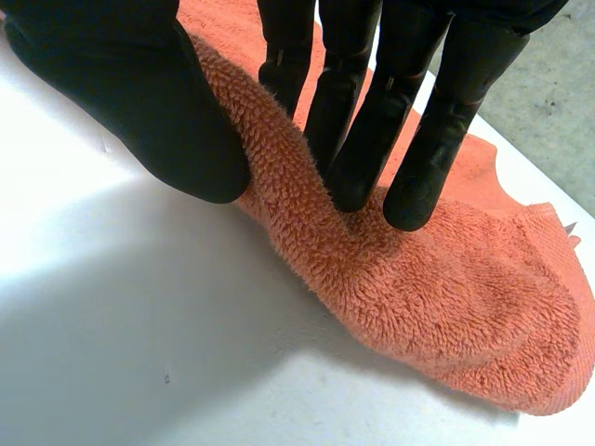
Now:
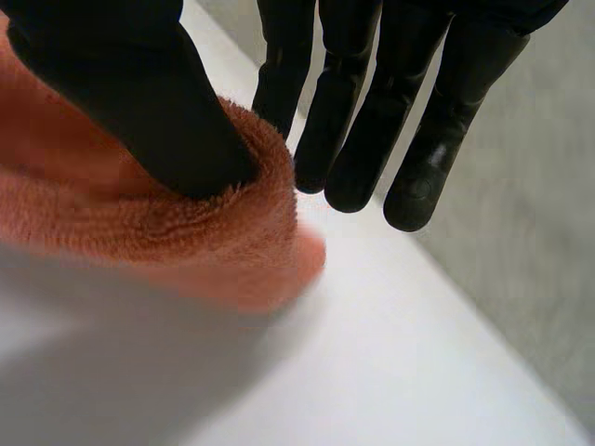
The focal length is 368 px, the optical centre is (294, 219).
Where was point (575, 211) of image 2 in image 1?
out of view
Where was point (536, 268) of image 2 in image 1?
out of view
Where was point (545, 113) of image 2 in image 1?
out of view
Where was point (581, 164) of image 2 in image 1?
out of view
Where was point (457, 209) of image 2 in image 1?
[592, 130]
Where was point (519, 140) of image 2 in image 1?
out of view
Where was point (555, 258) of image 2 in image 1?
out of view
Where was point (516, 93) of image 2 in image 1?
out of view
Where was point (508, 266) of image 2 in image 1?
out of view
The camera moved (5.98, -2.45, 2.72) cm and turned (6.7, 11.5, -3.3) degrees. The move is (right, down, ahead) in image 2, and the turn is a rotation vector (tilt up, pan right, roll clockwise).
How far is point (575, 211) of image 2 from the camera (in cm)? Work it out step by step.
Same point in image 1: out of view, so can't triangulate
Estimated depth: about 50.8 cm
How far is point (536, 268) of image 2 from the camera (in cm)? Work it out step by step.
Same point in image 1: out of view, so can't triangulate
Estimated depth: about 54.0 cm
